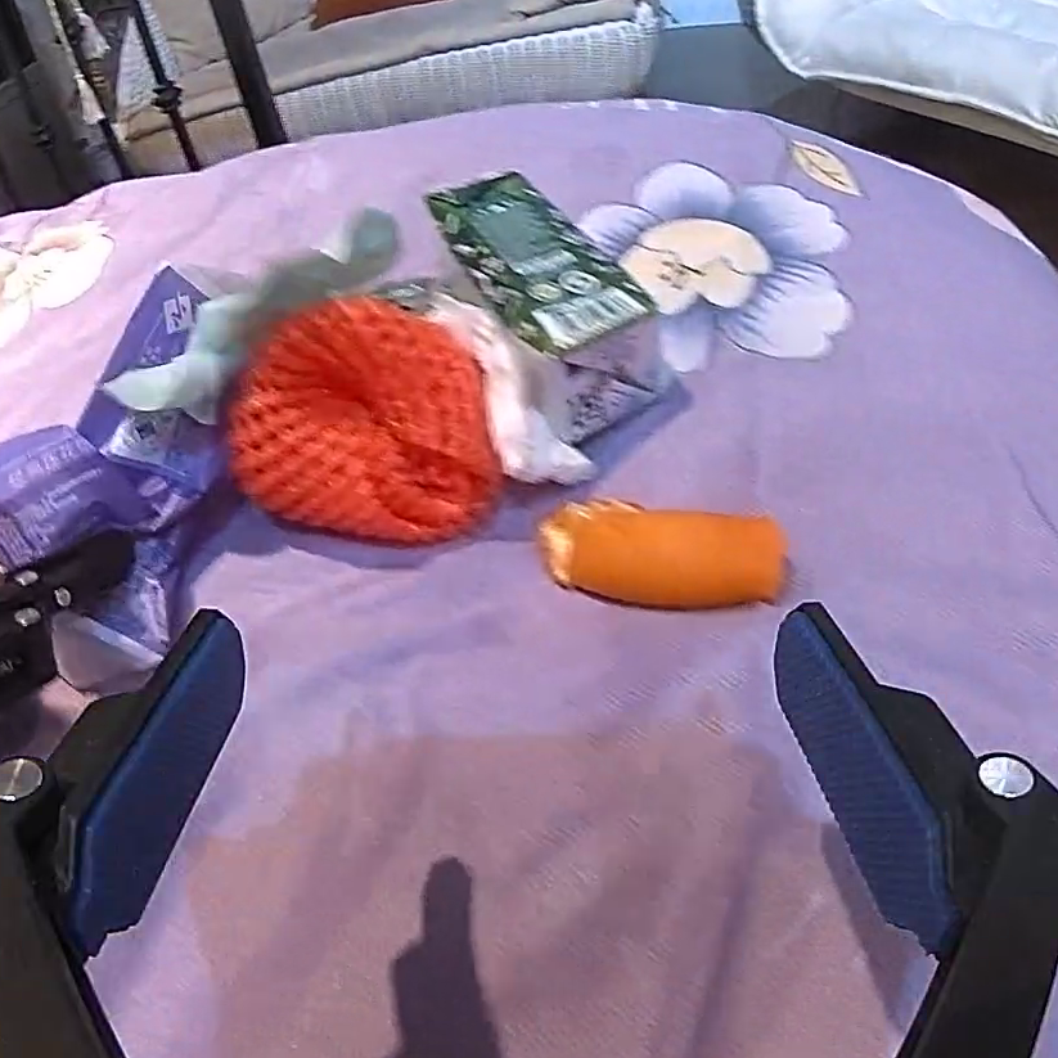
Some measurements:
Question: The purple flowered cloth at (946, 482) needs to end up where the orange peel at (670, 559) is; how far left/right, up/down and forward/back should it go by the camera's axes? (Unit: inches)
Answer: left by 3.5; down by 0.8; forward by 0.0

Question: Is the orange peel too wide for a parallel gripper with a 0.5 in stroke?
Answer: Yes.

